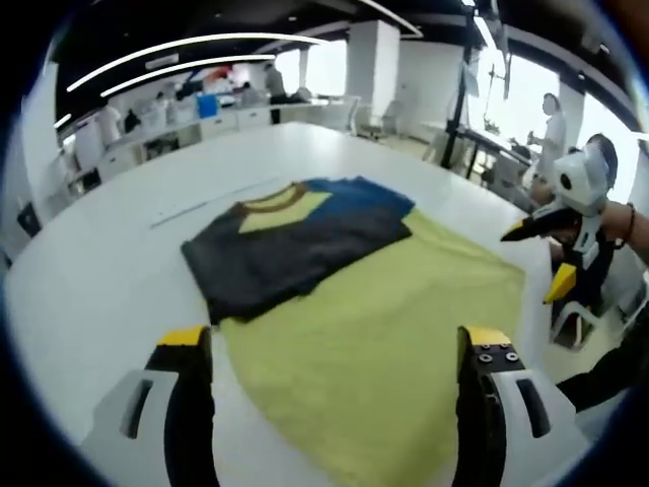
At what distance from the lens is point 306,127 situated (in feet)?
2.97

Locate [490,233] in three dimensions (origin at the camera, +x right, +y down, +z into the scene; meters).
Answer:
(0.295, -0.009, 0.326)

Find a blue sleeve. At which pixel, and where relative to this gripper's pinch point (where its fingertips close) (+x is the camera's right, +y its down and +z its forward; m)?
(355, 196), offset (0.043, -0.125, 0.250)

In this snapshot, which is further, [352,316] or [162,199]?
[162,199]

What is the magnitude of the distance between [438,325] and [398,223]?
17.2 cm

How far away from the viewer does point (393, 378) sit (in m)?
0.15

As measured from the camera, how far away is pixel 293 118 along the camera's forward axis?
2961mm

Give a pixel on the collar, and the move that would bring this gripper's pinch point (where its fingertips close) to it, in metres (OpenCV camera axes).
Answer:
(272,199), offset (-0.101, -0.118, 0.233)

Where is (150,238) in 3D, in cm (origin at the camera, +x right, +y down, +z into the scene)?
(-30.1, 0.1, 26.1)

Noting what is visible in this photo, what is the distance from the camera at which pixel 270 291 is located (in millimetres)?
205

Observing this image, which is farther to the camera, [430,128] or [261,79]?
[261,79]

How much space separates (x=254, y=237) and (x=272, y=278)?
8.0 centimetres

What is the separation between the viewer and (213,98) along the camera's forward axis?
1621 millimetres

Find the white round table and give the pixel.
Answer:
(92, 274)

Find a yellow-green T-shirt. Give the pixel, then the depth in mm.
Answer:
[385,325], 190 mm

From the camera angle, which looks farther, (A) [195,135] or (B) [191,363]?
(A) [195,135]

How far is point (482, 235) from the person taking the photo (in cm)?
31.8

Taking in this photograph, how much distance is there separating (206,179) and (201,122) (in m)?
1.78

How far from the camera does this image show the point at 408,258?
26.5cm

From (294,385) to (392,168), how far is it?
20.31 inches

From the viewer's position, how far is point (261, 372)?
146 mm
